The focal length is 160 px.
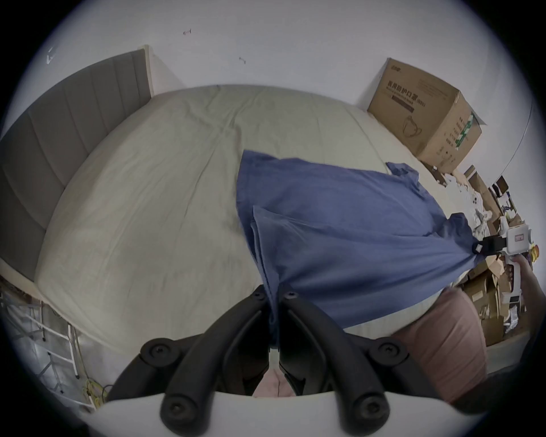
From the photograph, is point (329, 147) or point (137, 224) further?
point (329, 147)

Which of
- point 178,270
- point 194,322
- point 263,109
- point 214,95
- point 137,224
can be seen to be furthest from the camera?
point 214,95

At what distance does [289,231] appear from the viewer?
20.4 centimetres

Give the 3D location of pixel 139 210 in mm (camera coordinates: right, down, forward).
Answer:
(-236, -16, 222)

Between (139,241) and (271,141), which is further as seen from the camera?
(271,141)

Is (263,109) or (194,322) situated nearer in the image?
(194,322)

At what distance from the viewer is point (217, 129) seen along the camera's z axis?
15.13 inches

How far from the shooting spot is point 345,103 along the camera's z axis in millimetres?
842

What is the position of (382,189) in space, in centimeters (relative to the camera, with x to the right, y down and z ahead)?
(25.7, -7.0, 32.3)

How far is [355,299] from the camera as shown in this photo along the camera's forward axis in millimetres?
171

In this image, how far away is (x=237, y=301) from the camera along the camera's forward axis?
0.178 meters

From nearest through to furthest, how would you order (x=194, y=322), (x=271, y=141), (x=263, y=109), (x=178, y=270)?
1. (x=194, y=322)
2. (x=178, y=270)
3. (x=271, y=141)
4. (x=263, y=109)

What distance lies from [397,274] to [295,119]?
52.6cm

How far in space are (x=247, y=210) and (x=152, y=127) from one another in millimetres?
482

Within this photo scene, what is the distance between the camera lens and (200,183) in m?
0.271

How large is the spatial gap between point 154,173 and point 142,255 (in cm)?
18.1

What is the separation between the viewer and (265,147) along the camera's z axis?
1.162 ft

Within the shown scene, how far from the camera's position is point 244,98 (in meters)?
0.568

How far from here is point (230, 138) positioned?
361 millimetres

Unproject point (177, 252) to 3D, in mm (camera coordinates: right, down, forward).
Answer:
(-135, 46, 198)

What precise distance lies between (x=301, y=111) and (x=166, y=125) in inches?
19.34

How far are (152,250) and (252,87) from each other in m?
0.939

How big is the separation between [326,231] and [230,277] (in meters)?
0.142
